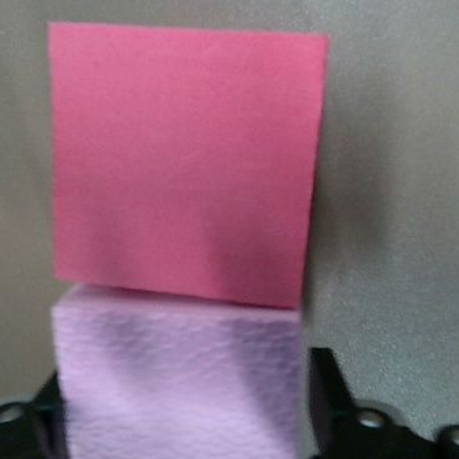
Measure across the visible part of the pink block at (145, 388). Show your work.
Physical size: about 6.1 cm
Edge pixels: (59, 388), (302, 388)
Size in the image = 302 - 59 = 243 px
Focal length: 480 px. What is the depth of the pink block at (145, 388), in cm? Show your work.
Distance = focal length * physical size / size in the image = 480 * 6.1 / 243 = 12.0 cm
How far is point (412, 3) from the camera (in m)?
0.14
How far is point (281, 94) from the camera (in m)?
0.10
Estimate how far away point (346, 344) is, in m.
0.17
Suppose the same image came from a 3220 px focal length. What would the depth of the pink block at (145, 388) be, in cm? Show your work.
Distance = focal length * physical size / size in the image = 3220 * 6.1 / 243 = 80.8 cm
